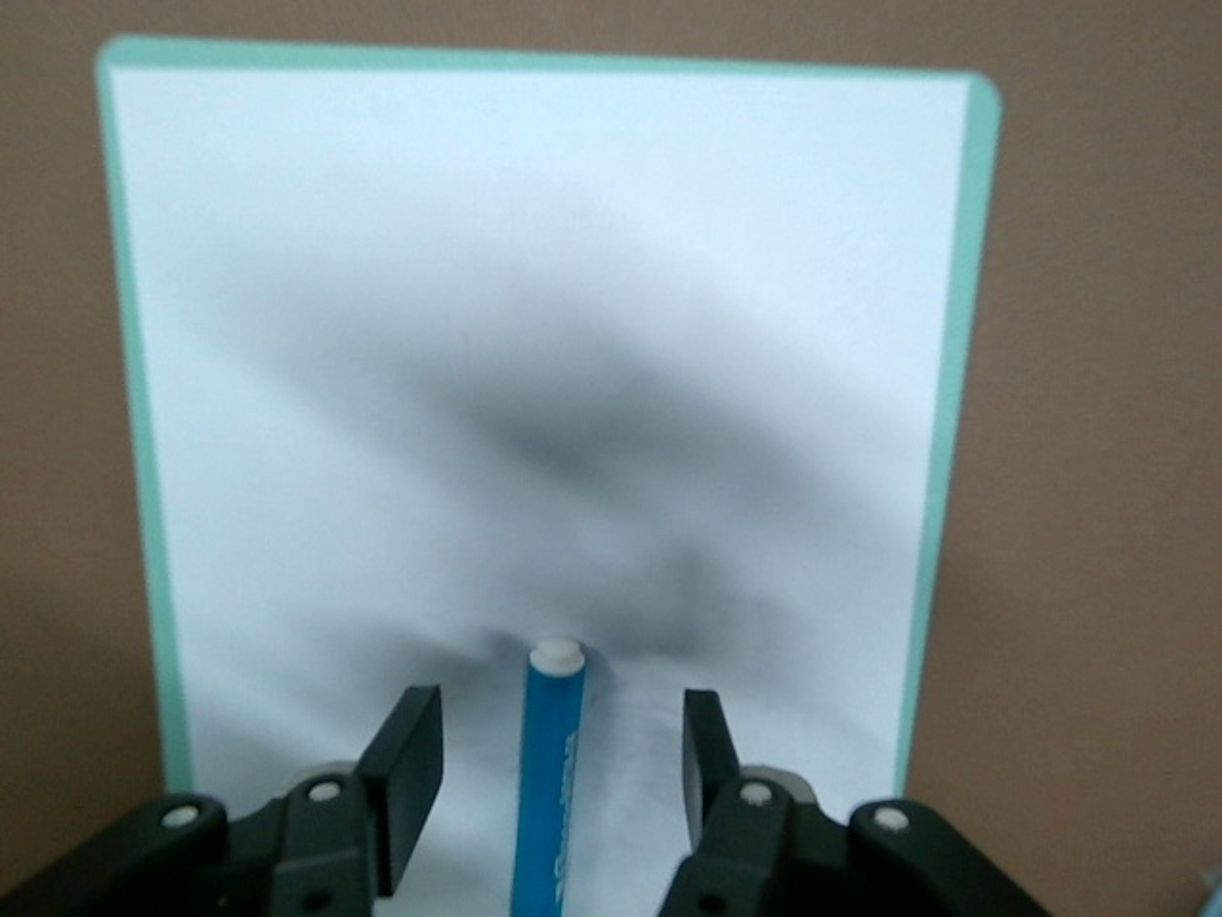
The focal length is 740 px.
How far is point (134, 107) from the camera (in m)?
0.183
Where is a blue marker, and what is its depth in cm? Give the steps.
Pixel: (548, 767)
Endpoints: (520, 776), (573, 779)
Size in the image = √((573 − 520)² + (779 − 776)²) = 53 px
Actual size ≈ 1.5 cm
Distance from the camera = focal length × actual size ÷ size in the image = 740 × 1.5 ÷ 53 = 20.9 cm
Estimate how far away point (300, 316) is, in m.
0.193
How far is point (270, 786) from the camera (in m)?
0.222
